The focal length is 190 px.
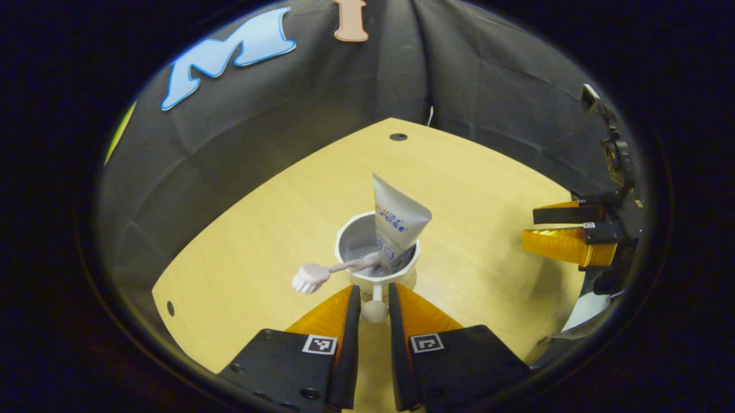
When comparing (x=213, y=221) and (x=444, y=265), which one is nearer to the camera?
(x=444, y=265)

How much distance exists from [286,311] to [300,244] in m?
0.156

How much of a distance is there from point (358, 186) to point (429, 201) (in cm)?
17.5

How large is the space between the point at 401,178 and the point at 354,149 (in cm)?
21.6

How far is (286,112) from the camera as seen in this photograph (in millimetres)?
414

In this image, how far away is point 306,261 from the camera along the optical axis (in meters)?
0.322

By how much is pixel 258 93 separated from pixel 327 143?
294 mm

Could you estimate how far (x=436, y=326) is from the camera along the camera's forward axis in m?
0.074

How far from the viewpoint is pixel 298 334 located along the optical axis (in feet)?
0.206

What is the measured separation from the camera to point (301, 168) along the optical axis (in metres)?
0.527

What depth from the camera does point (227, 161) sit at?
37.3 cm

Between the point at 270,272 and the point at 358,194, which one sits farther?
the point at 358,194

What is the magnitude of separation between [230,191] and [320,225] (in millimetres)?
305

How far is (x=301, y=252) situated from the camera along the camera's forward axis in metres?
0.337

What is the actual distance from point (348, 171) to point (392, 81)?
49.2cm

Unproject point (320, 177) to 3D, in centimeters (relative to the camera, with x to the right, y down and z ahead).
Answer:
(-13.0, -10.3, 48.5)

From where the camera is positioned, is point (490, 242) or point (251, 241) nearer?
point (490, 242)

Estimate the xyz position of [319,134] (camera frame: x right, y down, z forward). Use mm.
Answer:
(-149, -270, 516)

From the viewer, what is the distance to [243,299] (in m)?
0.266

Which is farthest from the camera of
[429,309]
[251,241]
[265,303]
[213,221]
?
[213,221]

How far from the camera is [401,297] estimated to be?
11.6 cm

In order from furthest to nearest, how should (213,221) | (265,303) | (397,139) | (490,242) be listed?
(397,139) > (213,221) > (490,242) > (265,303)

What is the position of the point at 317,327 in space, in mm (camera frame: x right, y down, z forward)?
(-26, 71, 77)
